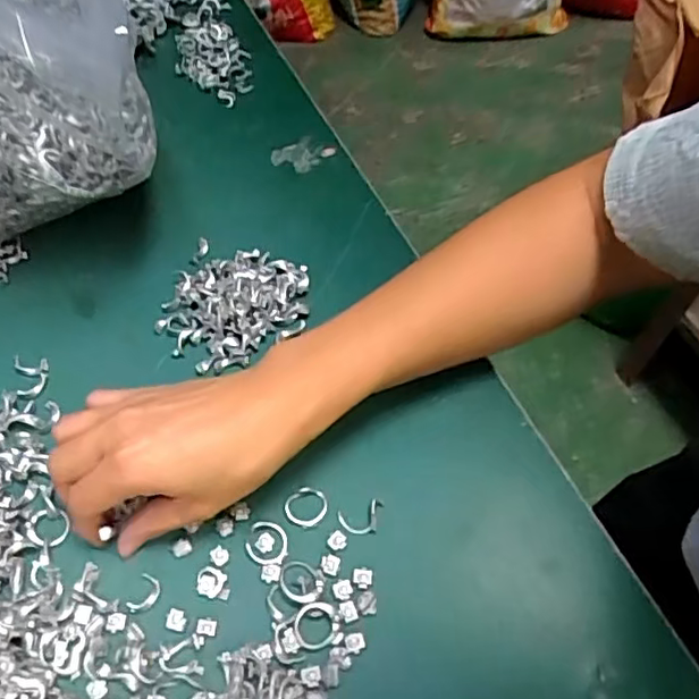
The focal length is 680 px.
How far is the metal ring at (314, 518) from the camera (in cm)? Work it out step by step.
Edge pixels: (283, 507), (327, 507)
Actual size ≈ 2.3 cm
Size in pixels = 327 - 283 = 44 px
Distance from the camera = focal length · actual size / size in pixels = 680 · 2.3 / 44 = 35.5 cm
